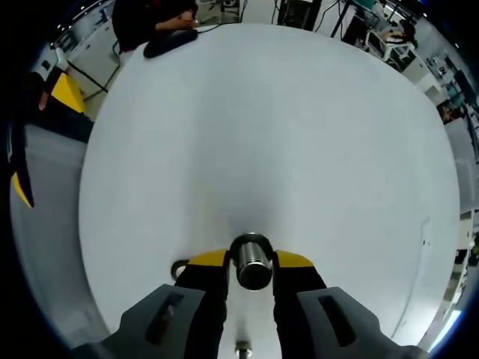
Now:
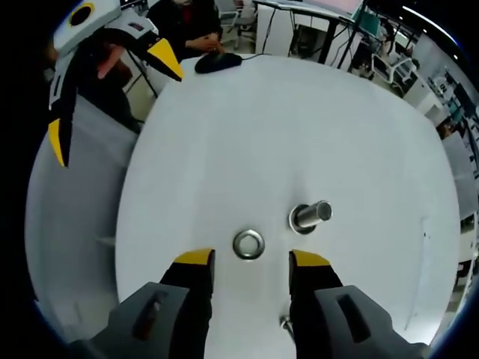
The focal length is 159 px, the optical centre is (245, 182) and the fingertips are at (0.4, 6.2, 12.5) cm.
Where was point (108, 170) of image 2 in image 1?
[67, 180]
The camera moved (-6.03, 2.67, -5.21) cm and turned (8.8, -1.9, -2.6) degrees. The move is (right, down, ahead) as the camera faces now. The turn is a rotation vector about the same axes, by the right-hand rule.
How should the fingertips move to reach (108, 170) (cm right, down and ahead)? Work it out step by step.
Match in image 1: (67, 180)
Lens distortion: too large to triangulate
Depth: about 18.5 cm
Right of the camera: about -21.9 cm
Down from the camera: about -1.9 cm
From the fingertips = (right, down, depth) - fingertips = (-21.9, -1.9, 18.5) - (0.4, 6.2, 12.5) = (-22.3, -8.1, 6.0) cm
Between the fingers? no
